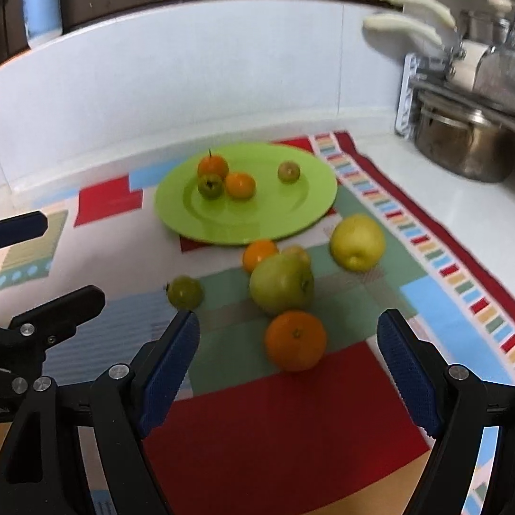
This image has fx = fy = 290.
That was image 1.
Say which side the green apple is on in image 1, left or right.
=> right
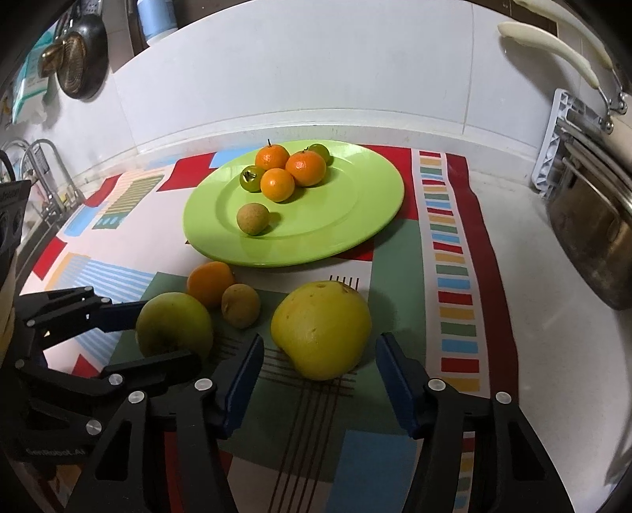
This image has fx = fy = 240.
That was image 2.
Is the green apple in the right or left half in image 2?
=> left
